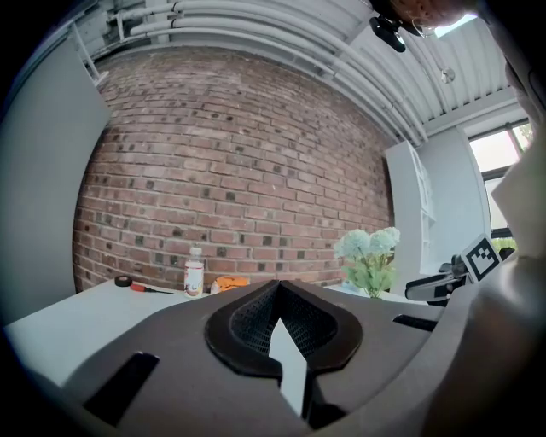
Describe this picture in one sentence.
A wide-angle view over a dark gripper shows a white table with a bottle, a roll of black tape and an orange item on it, pale flowers to the right, and a brick wall behind.
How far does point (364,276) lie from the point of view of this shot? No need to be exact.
The camera is 237 millimeters from point (364,276).
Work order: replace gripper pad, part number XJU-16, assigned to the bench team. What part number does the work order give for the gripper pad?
XJU-16
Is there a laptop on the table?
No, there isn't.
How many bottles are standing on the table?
There is one bottle on the table.
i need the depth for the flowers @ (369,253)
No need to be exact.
225 millimeters, roughly.
